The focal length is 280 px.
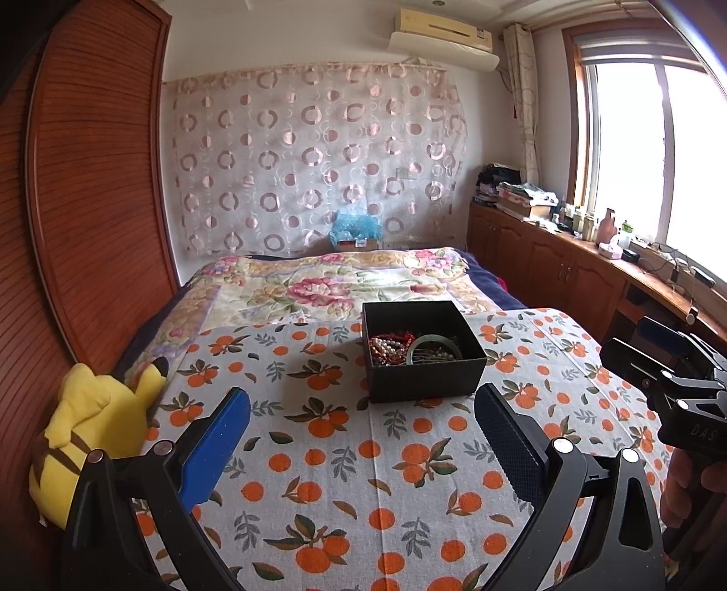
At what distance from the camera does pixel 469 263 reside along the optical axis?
56.23 inches

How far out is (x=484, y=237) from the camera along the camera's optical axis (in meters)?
2.02

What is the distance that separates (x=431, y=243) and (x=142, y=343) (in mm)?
2092

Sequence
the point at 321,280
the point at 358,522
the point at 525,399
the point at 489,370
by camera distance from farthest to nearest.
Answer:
the point at 321,280 > the point at 489,370 > the point at 525,399 > the point at 358,522

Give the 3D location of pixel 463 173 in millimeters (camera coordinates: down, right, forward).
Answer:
(-1108, 817, 1984)

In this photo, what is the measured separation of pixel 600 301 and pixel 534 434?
1.47 m

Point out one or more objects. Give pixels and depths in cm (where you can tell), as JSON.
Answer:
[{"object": "green bangle", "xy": [433, 348]}, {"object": "orange-print cloth", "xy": [345, 454], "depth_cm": 24.0}]

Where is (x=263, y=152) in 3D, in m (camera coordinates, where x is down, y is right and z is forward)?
(-1.128, -0.715, 1.687)

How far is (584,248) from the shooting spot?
1.09 meters

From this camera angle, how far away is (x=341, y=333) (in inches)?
16.17

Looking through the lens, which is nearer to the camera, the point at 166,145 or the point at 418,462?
the point at 418,462

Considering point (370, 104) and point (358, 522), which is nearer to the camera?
point (358, 522)

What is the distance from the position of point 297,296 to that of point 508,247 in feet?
4.86

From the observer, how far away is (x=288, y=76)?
142.5cm

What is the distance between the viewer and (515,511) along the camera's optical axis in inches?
6.79

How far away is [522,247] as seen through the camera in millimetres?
1595

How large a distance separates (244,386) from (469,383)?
265mm

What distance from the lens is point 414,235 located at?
7.113ft
